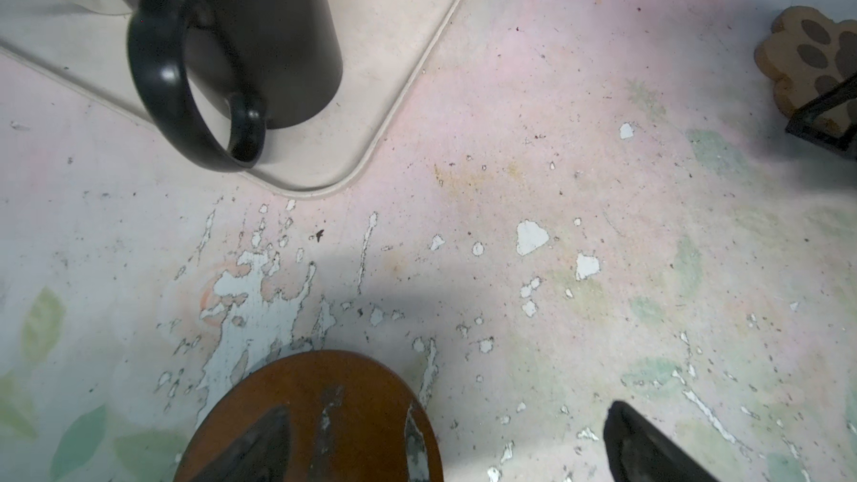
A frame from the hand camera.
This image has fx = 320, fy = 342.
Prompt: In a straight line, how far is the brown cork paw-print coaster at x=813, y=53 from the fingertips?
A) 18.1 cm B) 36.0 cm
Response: B

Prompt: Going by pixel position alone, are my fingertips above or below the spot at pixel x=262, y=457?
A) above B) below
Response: A

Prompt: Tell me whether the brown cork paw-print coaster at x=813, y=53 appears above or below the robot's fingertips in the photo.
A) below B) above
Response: B

